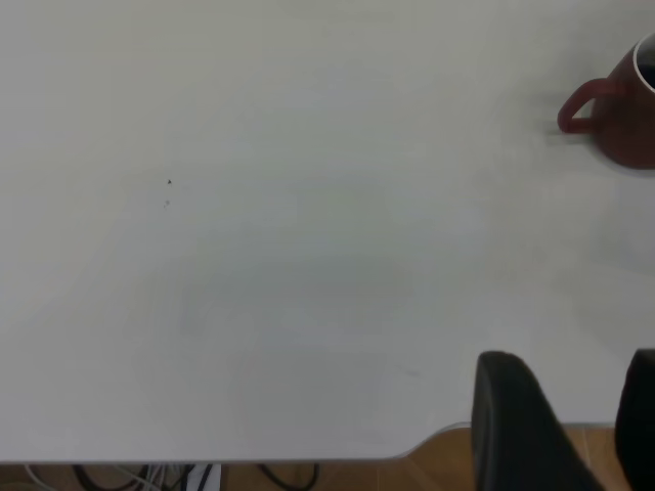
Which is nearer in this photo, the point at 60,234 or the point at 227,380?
the point at 227,380

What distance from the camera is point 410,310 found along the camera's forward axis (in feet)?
1.671

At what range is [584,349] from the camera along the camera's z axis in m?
0.493

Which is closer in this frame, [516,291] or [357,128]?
[516,291]

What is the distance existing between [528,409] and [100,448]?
0.434m

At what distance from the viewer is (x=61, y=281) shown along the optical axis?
523 mm

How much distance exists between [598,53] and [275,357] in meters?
0.434

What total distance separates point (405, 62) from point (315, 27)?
0.101 m

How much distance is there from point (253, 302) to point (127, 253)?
118 mm

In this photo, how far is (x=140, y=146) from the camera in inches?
22.87

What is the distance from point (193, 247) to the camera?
536 mm

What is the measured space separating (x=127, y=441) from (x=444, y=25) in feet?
1.604

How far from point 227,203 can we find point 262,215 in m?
0.034

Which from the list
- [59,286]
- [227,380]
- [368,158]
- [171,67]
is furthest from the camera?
[171,67]

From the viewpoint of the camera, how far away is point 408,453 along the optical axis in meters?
0.463

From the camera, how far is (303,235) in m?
0.539

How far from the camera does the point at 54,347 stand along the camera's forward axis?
499 millimetres

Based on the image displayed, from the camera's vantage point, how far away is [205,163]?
1.879ft

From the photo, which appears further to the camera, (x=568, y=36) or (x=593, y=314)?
(x=568, y=36)

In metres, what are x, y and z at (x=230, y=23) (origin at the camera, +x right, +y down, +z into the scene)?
(-0.106, -0.236, 0.646)

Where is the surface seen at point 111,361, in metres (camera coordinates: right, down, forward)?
(-0.175, 0.085, 0.493)

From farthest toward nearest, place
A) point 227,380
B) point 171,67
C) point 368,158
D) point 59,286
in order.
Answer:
1. point 171,67
2. point 368,158
3. point 59,286
4. point 227,380

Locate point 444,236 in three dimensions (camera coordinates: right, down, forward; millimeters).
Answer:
(94, -14, 538)
